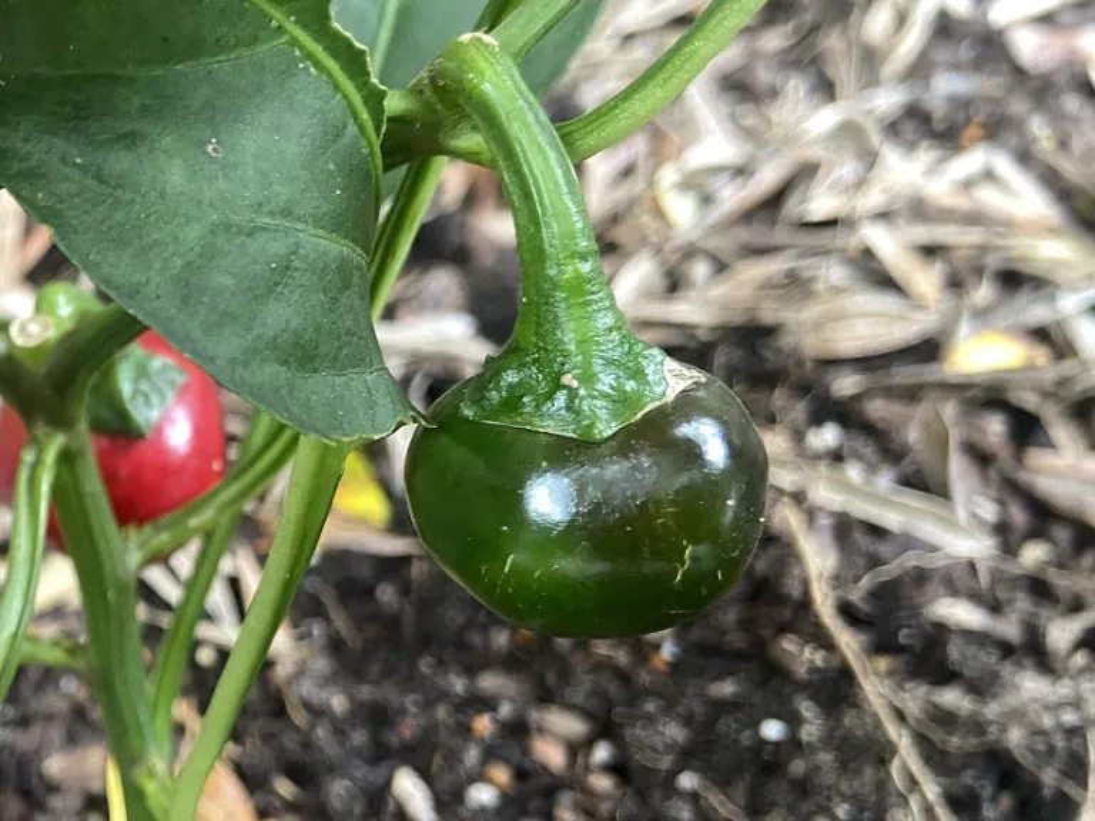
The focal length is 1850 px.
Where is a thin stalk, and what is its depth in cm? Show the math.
Pixel: (110, 623)
Endpoints: (73, 429), (150, 820)
Size in pixels = √((150 - 73)² + (820 - 429)²) = 399 px
Real size ≈ 3.8 cm
Distance = focal length × real size / size in pixels = 1850 × 3.8 / 399 = 17.6 cm
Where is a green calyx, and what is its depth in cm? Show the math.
Pixel: (558, 268)
Endpoints: (475, 34), (598, 439)
Size in pixels = √((598 - 475)² + (439 - 34)²) = 423 px
Real size ≈ 3.1 cm
Distance = focal length × real size / size in pixels = 1850 × 3.1 / 423 = 13.6 cm
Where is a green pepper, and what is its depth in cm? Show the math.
Pixel: (576, 421)
Endpoints: (474, 36), (632, 634)
Size in pixels = √((632 - 474)² + (634 - 36)²) = 619 px
Real size ≈ 4.5 cm
Distance = focal length × real size / size in pixels = 1850 × 4.5 / 619 = 13.4 cm
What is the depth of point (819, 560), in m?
0.231
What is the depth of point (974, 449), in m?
0.242
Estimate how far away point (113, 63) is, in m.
0.126
